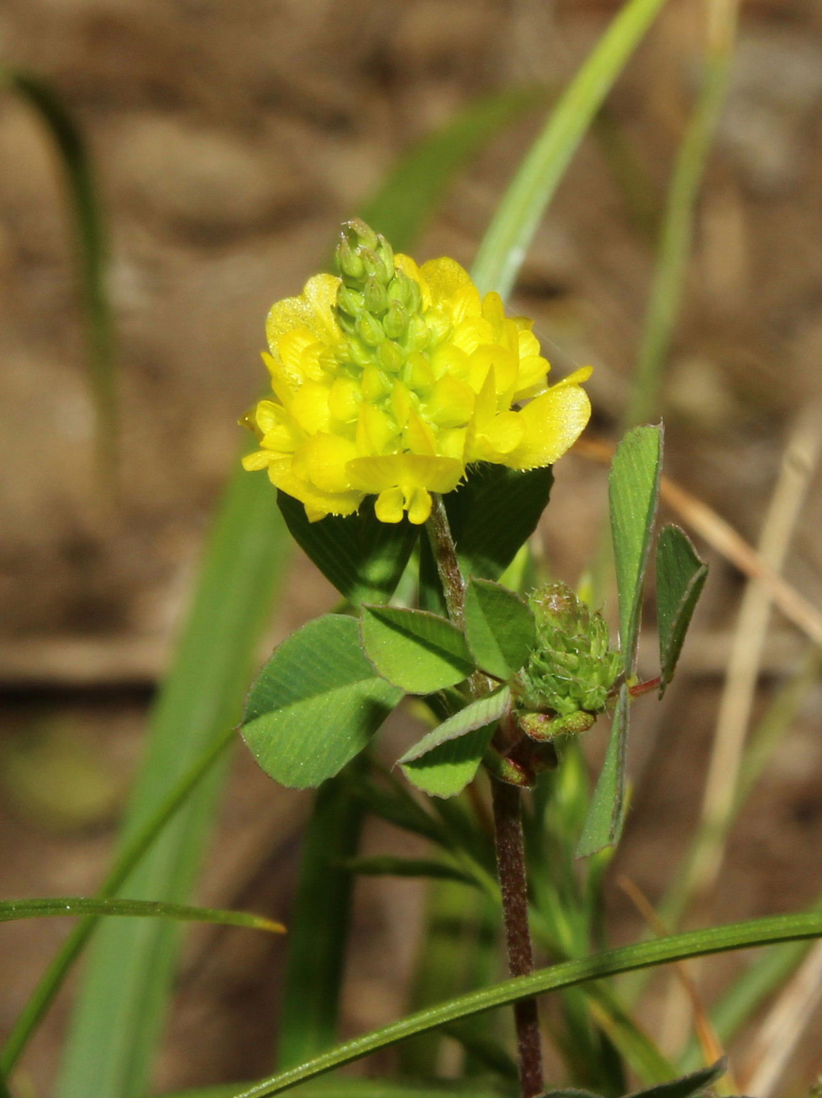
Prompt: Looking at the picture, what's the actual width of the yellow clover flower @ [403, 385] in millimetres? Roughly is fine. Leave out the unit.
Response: 13

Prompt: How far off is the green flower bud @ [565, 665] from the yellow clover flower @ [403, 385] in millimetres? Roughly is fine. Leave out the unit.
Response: 13

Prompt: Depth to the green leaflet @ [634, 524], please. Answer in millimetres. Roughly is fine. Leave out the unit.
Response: 65

